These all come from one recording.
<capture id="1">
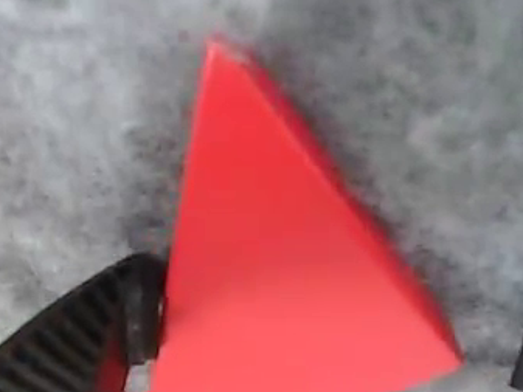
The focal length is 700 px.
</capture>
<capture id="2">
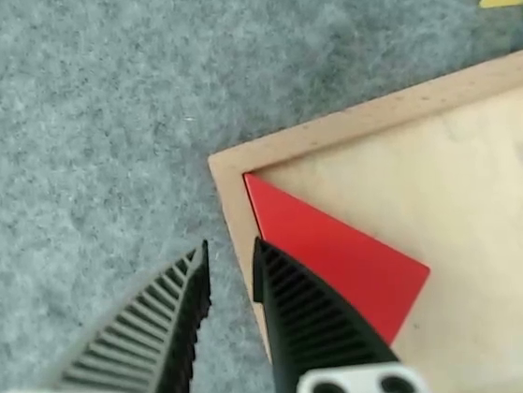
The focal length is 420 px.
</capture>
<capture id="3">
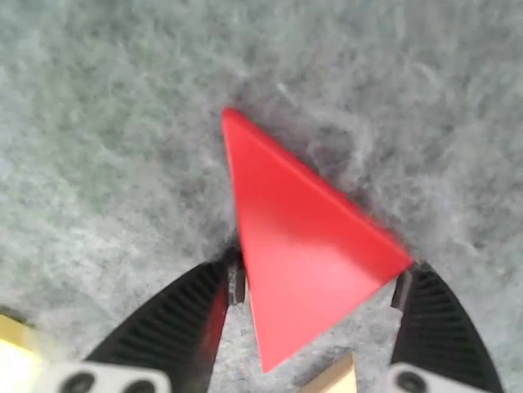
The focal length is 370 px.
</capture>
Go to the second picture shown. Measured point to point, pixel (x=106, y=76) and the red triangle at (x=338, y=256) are 4.3 inches apart.
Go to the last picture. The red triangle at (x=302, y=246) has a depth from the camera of 4.2 inches.
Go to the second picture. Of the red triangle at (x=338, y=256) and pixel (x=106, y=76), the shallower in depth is the red triangle at (x=338, y=256).
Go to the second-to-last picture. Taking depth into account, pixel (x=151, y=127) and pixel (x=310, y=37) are 2.7 inches apart.
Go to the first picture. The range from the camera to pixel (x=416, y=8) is 3.5 inches.
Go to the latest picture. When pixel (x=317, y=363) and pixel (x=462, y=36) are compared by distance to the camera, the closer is pixel (x=462, y=36).
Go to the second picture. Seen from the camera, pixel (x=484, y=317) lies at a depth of 5.6 inches.
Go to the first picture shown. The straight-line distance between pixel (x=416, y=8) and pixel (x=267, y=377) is 2.6 inches.
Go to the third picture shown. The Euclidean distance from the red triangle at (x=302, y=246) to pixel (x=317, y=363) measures 2.3 inches.
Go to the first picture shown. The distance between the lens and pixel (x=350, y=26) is 3.6 inches.
